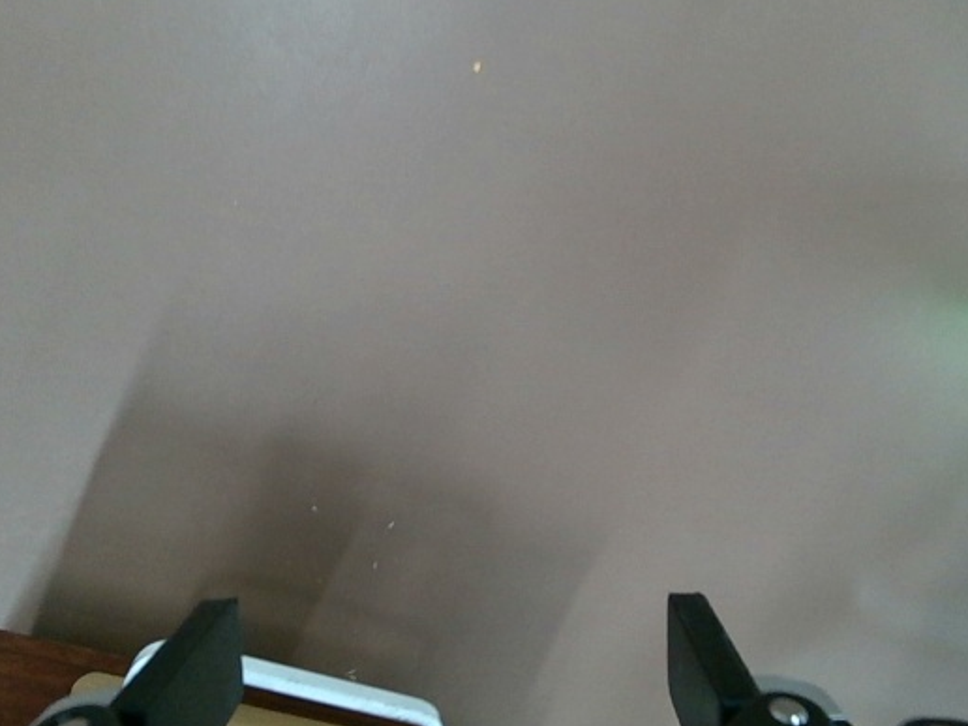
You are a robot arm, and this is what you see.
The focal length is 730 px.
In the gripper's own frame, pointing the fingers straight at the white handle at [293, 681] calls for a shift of 9 cm left and 13 cm down.
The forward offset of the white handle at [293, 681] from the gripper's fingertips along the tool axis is 18 cm.
